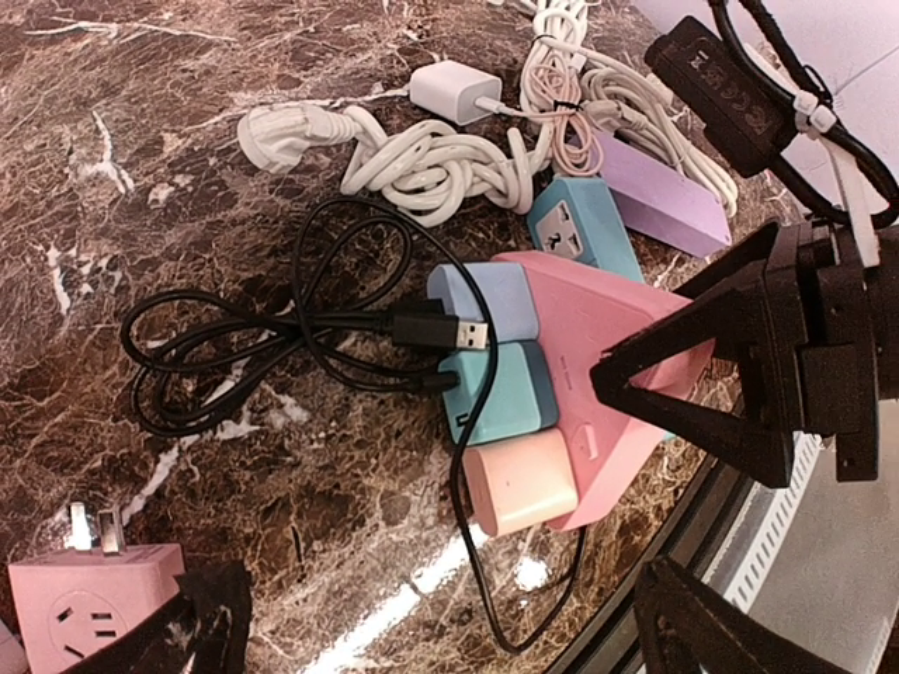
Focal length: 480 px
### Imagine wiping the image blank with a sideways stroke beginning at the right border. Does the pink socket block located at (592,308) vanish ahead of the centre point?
Yes

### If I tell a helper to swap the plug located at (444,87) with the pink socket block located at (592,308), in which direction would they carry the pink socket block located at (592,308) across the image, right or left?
Left

